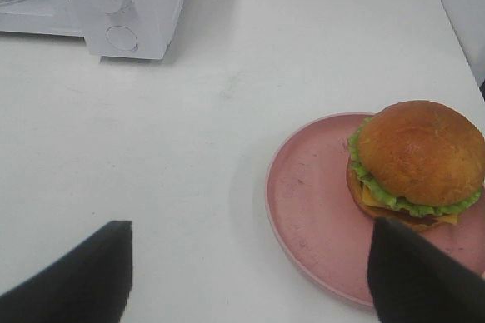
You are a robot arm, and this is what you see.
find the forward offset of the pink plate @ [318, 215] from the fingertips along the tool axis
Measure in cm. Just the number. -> 23.9
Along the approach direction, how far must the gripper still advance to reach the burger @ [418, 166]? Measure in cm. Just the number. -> 19.7
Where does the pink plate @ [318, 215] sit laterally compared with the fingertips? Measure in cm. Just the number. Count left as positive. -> -6.8
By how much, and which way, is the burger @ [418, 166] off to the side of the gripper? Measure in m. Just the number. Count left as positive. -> -0.135
